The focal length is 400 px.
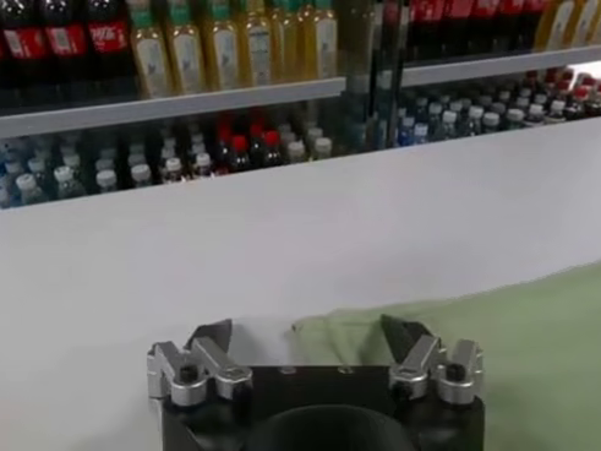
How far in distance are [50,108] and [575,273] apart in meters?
0.853

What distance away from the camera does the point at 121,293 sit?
0.253m

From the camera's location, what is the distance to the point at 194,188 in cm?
36.0

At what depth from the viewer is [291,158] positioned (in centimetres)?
96.2

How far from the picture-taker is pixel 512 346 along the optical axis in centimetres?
21.9

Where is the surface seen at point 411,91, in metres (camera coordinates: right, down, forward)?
(0.331, -0.399, 1.210)

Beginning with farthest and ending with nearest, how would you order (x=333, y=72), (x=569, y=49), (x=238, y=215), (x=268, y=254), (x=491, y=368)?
(x=569, y=49) > (x=333, y=72) > (x=238, y=215) > (x=268, y=254) > (x=491, y=368)

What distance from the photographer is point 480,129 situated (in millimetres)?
1088

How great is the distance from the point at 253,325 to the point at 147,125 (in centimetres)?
91.1

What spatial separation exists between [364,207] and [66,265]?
0.228 meters

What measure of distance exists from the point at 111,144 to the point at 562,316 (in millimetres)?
1006

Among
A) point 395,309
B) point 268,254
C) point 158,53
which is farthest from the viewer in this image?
point 158,53

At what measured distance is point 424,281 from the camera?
0.262 metres

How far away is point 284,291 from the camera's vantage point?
255mm

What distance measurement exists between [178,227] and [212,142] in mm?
719

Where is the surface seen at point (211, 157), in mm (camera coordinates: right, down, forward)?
(-213, -161, 950)

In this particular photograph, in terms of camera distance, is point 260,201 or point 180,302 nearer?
point 180,302

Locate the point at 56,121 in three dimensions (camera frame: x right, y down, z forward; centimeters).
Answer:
(-46.8, -19.8, 75.3)

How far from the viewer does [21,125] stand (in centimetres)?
73.6

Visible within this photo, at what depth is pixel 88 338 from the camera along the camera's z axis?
0.224 metres

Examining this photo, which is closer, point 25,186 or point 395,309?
point 395,309

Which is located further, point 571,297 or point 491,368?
point 571,297

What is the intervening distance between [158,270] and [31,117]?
2.151ft
